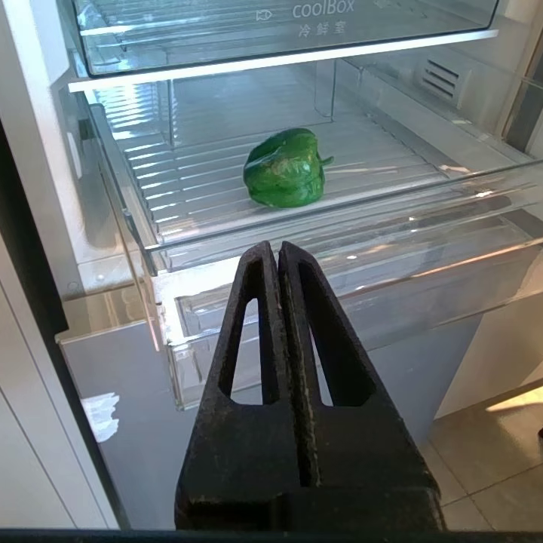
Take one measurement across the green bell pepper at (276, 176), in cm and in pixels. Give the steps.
Real span ≈ 8.3 cm
Edge pixels: (247, 189), (320, 157)
Span in the image = sqrt((320 - 247)^2 + (189 - 157)^2) = 80 px
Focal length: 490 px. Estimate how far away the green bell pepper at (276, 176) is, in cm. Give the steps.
Depth = focal length * real span / span in the image = 490 * 8.3 / 80 = 50.8 cm
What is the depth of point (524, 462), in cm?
120.4
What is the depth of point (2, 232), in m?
0.498
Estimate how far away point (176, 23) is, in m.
0.451
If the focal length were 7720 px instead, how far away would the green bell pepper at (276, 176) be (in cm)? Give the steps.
Depth = focal length * real span / span in the image = 7720 * 8.3 / 80 = 801.0 cm
